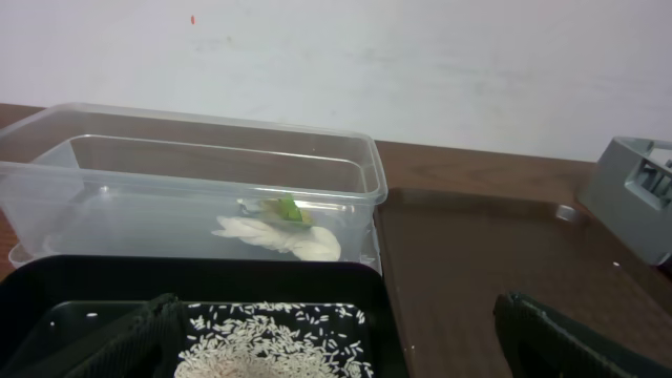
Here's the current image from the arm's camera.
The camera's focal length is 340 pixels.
* **TCP advance needed to reach the black tray @ (64, 287):** 13.1 cm.
* **the black tray @ (64, 287) L-R distance from jaws:** 21.3 cm to the left.
